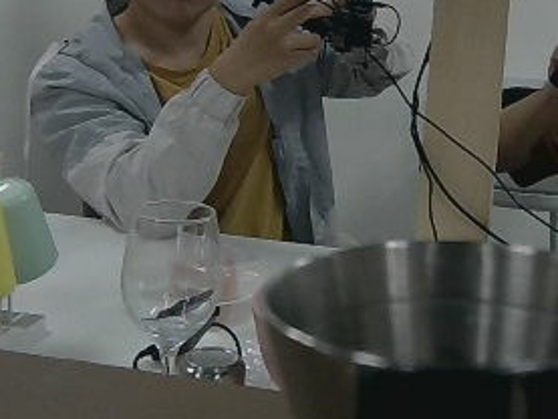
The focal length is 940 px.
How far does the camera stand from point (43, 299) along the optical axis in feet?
3.526

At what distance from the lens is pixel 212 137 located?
4.042 ft

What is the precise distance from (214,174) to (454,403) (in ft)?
3.583

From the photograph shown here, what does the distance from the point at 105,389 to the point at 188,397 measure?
0.055 meters

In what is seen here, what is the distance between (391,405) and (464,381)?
0.018 meters

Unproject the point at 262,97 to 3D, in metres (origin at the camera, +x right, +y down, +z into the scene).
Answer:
(-0.026, -0.179, 1.497)

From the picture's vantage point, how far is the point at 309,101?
1542mm

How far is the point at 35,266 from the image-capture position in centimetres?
91.5

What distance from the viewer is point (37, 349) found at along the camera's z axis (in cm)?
94.4

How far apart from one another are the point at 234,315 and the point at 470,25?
18.40 inches

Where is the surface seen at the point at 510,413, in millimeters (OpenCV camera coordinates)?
(44, 39, 179)

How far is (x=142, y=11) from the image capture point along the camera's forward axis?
1.461 meters

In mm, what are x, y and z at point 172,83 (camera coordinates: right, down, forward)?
(-168, -199, 1489)

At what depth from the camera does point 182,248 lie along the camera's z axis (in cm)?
72.8

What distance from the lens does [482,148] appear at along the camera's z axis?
1.161 meters

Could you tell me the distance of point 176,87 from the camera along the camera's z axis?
149.0 cm
